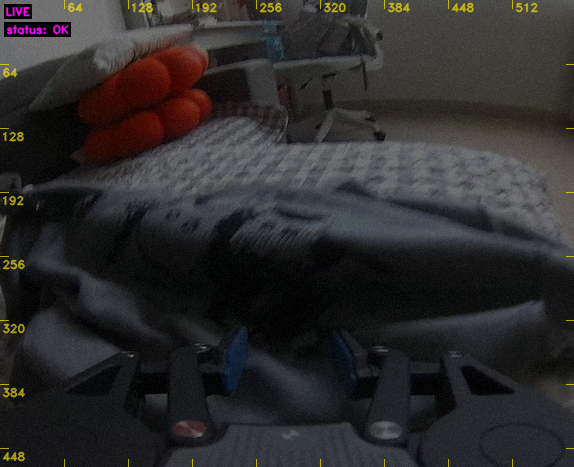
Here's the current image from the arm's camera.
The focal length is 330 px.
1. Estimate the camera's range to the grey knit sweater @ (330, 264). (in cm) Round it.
about 18 centimeters
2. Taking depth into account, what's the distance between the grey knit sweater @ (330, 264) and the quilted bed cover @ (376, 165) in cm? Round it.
about 22 centimeters
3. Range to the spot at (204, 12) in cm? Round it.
about 132 centimeters
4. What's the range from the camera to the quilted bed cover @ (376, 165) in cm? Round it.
about 37 centimeters
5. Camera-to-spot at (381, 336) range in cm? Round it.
about 16 centimeters
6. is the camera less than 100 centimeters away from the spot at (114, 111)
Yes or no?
yes
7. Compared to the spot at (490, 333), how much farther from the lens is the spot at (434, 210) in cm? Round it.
about 8 centimeters
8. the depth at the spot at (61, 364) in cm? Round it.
about 16 centimeters
